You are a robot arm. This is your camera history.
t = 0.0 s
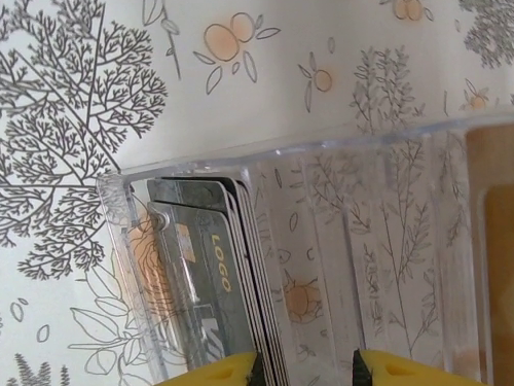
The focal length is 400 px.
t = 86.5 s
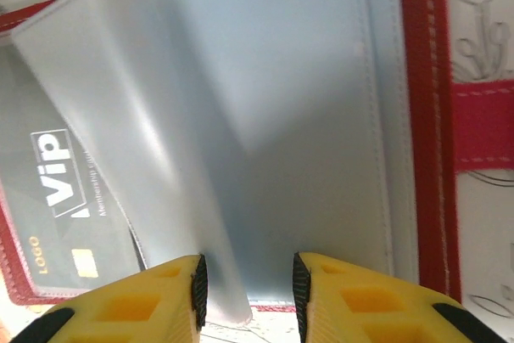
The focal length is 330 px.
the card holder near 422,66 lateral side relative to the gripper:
right
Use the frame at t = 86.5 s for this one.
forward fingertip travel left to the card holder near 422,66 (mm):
10
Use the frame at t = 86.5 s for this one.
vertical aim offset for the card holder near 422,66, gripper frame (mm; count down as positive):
-55
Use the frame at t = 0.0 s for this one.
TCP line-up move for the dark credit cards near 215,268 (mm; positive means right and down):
[-24, -16]
